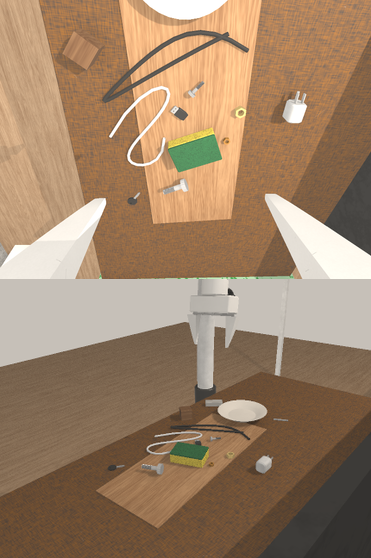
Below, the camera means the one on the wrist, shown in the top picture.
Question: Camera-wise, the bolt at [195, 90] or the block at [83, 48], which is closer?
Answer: Going with the block.

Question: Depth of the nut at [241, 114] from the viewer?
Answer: Around 16.5 inches.

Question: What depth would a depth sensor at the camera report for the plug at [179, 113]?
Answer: 16.1 inches.

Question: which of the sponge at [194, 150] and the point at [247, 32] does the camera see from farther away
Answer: I think the sponge at [194, 150].

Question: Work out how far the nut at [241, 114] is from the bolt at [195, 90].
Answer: The distance is about 4.1 inches.

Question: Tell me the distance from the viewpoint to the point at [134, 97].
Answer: Its depth is about 15.6 inches.

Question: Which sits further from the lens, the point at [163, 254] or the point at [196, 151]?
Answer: The point at [163, 254] is further away.

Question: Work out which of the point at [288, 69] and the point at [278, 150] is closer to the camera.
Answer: The point at [288, 69] sits closer.

